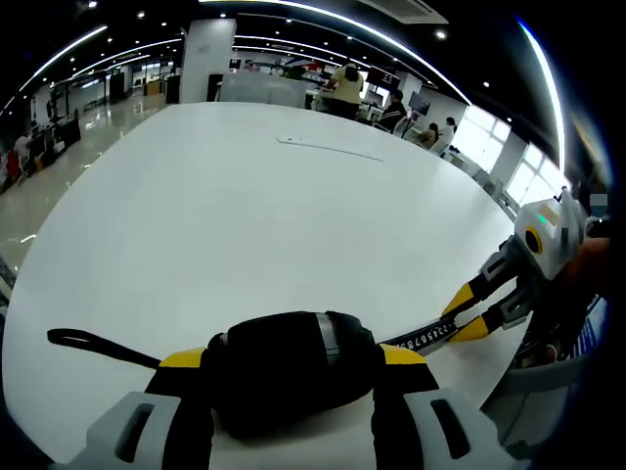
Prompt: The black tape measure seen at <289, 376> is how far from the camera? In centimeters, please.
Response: 6.9 cm.

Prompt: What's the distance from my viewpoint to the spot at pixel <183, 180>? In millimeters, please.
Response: 251 mm.

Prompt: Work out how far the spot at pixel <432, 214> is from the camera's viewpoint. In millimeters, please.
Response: 338 mm.

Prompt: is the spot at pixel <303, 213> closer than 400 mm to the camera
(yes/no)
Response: Yes.

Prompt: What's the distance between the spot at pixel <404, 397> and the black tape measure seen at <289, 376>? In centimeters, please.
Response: 4.6 cm.

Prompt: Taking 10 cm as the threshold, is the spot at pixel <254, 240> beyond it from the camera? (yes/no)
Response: Yes.

